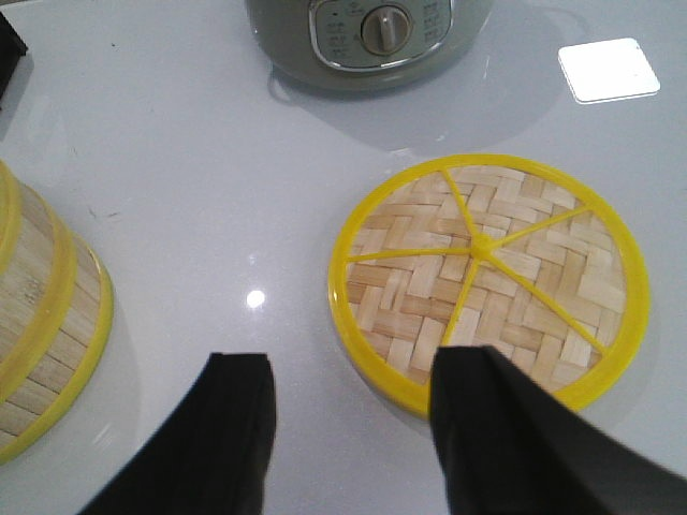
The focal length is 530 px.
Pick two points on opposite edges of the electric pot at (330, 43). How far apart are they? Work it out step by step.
Real size: about 19.9 cm
Edges: (260, 45), (469, 45)
Size in the image = 469 - 260 = 209 px
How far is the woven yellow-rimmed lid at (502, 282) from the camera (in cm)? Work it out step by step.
Real size: about 21.6 cm
Edges: (330, 290), (646, 277)
Size in the image = sqrt((646 - 330)^2 + (290 - 277)^2) = 316 px
Distance from the camera = focal length * real size / size in the image = 530 * 21.6 / 316 = 36.2 cm
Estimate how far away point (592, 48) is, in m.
0.519
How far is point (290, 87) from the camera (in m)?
0.550
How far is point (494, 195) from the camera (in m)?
0.401
